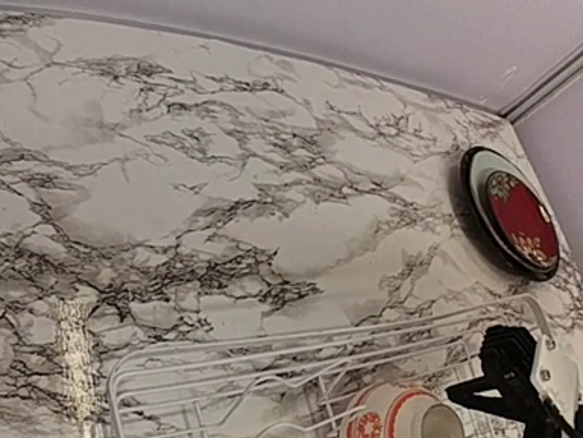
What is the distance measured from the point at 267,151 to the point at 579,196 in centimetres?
61.4

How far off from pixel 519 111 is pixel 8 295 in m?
0.913

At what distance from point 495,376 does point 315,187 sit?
31.9 centimetres

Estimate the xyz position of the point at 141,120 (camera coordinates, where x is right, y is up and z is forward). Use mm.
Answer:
(-143, 94, 472)

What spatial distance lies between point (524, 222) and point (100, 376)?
0.599 metres

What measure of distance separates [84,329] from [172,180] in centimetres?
16.2

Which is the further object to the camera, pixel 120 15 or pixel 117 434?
pixel 120 15

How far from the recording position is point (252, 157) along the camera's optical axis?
521 mm

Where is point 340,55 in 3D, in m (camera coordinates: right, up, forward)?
(0.067, 0.229, 0.692)

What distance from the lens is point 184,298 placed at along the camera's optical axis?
0.404m

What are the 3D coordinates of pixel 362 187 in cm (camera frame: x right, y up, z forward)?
(8.1, 3.6, 58.3)

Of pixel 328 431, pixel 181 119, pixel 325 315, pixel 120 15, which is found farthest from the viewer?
pixel 120 15

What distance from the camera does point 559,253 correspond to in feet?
2.314

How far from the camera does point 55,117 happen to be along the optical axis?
42.5 centimetres

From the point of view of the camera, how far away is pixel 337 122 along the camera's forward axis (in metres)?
0.623

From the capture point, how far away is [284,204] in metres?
0.510

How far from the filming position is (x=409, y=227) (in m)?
0.592

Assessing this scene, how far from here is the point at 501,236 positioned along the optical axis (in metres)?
0.627

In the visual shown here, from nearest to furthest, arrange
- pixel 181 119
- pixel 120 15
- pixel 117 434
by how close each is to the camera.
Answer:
pixel 117 434
pixel 181 119
pixel 120 15

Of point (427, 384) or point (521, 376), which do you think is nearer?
point (521, 376)

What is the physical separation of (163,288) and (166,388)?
81mm

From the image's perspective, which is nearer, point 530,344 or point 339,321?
point 530,344

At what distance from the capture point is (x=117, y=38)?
0.510m
